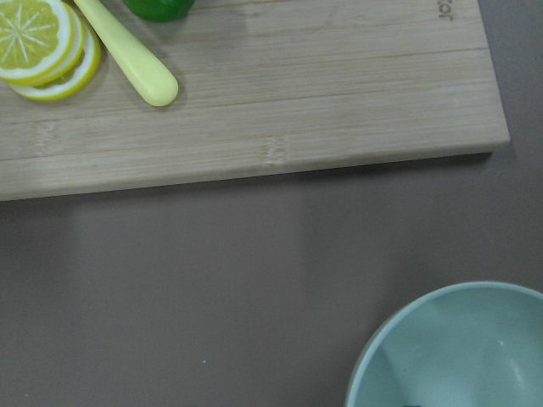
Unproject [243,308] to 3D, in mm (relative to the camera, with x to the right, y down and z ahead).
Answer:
(-17, 59, 227)

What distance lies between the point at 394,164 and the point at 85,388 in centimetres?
22.2

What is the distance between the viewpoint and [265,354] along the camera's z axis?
0.223 meters

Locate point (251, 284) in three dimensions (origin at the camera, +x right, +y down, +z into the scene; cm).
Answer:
(-1.2, 4.6, 23.0)

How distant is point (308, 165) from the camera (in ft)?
0.764

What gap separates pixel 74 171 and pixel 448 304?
21.4 centimetres

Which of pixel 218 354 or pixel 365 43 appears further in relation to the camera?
pixel 365 43

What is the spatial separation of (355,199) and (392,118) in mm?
53

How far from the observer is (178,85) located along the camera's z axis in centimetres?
23.6

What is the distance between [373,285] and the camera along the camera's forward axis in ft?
0.761

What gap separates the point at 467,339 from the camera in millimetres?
217

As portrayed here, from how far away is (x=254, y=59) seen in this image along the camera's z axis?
0.241 meters

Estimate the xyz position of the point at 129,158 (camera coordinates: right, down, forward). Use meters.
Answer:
(-0.082, -0.027, 0.227)

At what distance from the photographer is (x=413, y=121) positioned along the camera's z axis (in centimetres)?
23.7

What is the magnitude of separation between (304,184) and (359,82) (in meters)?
0.070

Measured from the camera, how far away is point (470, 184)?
0.803 feet

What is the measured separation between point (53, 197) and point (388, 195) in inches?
7.96

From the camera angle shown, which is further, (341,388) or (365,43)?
(365,43)

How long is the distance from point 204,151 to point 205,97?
0.033m

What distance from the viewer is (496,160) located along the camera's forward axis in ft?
0.814
